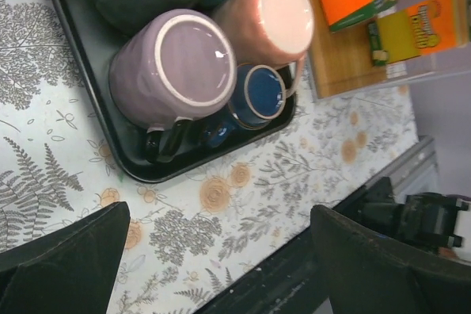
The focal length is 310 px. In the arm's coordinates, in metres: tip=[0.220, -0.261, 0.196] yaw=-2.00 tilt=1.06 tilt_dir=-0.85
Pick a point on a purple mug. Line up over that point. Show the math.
Purple mug: pixel (185, 64)
Where the gripper would land: (110, 198)
Offset right in the picture ≈ 0.026 m
Offset up in the picture ≈ 0.103 m
Picture right, in the arm's axes = (cos(yaw), sin(yaw)) = (cos(-2.00), sin(-2.00)) = (-0.416, -0.909)
Picture up, in the arm's axes = (-sin(yaw), cos(yaw)) = (0.909, -0.416)
Move = offset right × picture right + offset up × picture up = 0.026 × (-0.416, -0.909) + 0.103 × (0.909, -0.416) = (0.083, -0.066) m
New position = tip + move = (0.220, -0.261) + (0.083, -0.066) = (0.303, -0.327) m
Distance to move = √(0.083² + (-0.066)²) = 0.106 m
Lined up already (within 0.02 m)? 0.106 ≥ 0.02, so no
